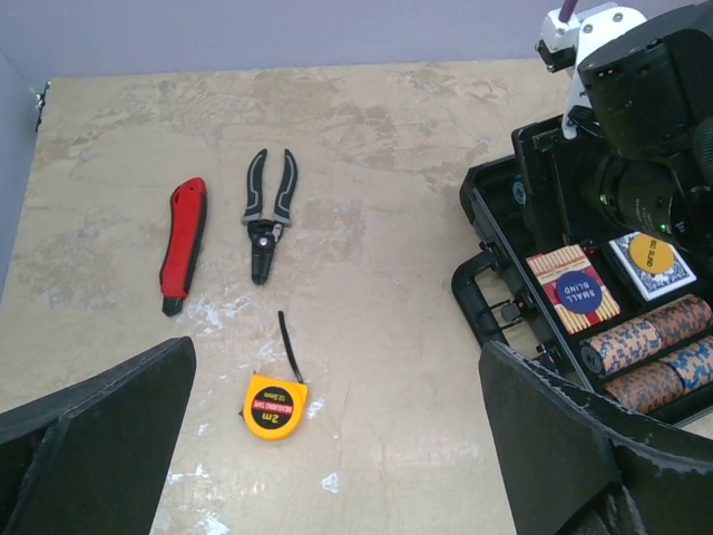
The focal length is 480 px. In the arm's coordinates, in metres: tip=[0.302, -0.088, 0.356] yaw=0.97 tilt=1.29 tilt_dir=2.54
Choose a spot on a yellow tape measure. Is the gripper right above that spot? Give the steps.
Yellow tape measure: at (273, 406)
Spot straight below the gripper: (339, 453)
Error right in the picture ≈ -0.063 m
Error up in the picture ≈ 0.039 m
Picture right, in the arm's axes = (cos(yaw), sin(yaw)) = (cos(0.97), sin(0.97)) = (0.565, 0.825)
Picture up, in the arm's axes = (-sin(yaw), cos(yaw)) = (-0.825, 0.565)
Move = error right · picture right + error up · picture up = -0.063 · (0.565, 0.825) + 0.039 · (-0.825, 0.565) = (-0.068, -0.030) m
Target = tip + move = (0.302, -0.088) + (-0.068, -0.030) = (0.234, -0.118) m
Length of the move = √((-0.068)² + (-0.030)²) = 0.074 m
Lined up (within 0.02 m)? 0.074 ≥ 0.02, so no
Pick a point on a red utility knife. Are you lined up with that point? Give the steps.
Red utility knife: at (188, 200)
Spot straight below the gripper: (339, 453)
Error right in the picture ≈ -0.177 m
Error up in the picture ≈ 0.263 m
Picture right, in the arm's axes = (cos(yaw), sin(yaw)) = (cos(0.97), sin(0.97)) = (0.565, 0.825)
Picture up, in the arm's axes = (-sin(yaw), cos(yaw)) = (-0.825, 0.565)
Move = error right · picture right + error up · picture up = -0.177 · (0.565, 0.825) + 0.263 · (-0.825, 0.565) = (-0.317, 0.003) m
Target = tip + move = (0.302, -0.088) + (-0.317, 0.003) = (-0.015, -0.085) m
Length of the move = √((-0.317)² + 0.003²) = 0.317 m
Lined up (within 0.02 m)? 0.317 ≥ 0.02, so no
